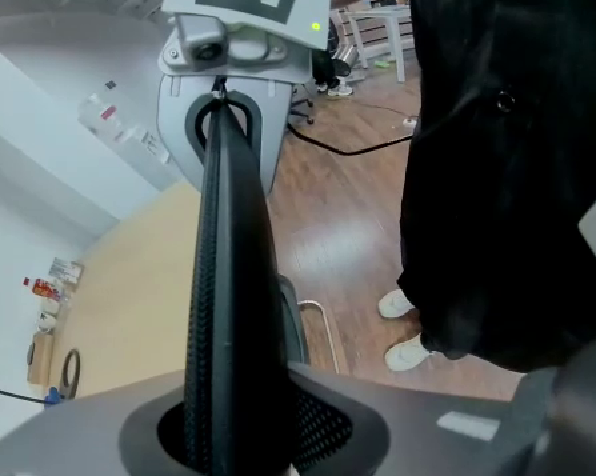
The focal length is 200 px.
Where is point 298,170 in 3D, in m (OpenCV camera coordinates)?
(0.011, -0.544, 1.595)

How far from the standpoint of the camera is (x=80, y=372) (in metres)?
0.284

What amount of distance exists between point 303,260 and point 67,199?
4.806ft

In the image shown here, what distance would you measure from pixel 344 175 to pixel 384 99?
1.152 m

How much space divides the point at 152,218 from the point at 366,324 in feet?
3.308

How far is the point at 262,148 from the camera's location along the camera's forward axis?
0.145 meters

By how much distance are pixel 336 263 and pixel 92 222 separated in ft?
5.021

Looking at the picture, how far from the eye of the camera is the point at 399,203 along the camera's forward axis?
3.954 ft

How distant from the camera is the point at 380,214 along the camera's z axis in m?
1.202

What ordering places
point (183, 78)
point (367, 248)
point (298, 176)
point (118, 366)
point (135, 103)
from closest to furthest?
1. point (183, 78)
2. point (118, 366)
3. point (367, 248)
4. point (298, 176)
5. point (135, 103)

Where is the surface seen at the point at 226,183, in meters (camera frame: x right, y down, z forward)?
(-0.037, -0.030, 0.099)

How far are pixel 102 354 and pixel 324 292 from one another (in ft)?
3.233

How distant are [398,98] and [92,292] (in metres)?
2.684

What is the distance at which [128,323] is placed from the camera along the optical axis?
332 millimetres

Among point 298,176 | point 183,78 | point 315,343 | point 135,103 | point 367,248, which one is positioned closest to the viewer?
point 183,78

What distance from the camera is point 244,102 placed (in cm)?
12.2

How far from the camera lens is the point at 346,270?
3.567 ft

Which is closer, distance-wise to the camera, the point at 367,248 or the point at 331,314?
the point at 331,314

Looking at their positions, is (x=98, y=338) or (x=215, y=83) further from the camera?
(x=98, y=338)

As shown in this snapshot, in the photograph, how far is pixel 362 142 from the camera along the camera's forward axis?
156.6 cm

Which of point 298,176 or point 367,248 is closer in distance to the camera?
point 367,248

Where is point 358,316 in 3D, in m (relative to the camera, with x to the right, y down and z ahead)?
(0.306, 0.377, 0.950)

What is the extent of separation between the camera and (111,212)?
88.0 cm
